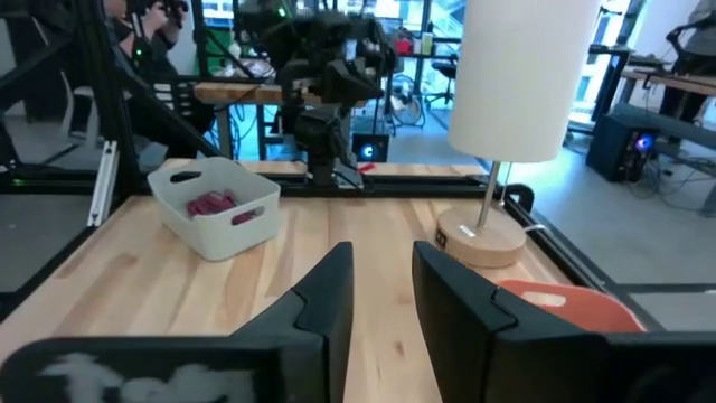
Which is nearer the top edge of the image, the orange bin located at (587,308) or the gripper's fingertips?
The gripper's fingertips.
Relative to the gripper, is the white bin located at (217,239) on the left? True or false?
True.
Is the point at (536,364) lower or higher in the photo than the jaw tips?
Lower.
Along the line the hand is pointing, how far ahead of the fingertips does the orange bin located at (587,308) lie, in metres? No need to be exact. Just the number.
0.23
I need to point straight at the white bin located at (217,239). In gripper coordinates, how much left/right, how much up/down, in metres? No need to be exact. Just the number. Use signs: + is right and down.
-0.20, 0.17
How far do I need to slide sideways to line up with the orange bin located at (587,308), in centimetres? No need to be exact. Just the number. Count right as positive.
24
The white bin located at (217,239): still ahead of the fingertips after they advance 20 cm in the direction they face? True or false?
True.
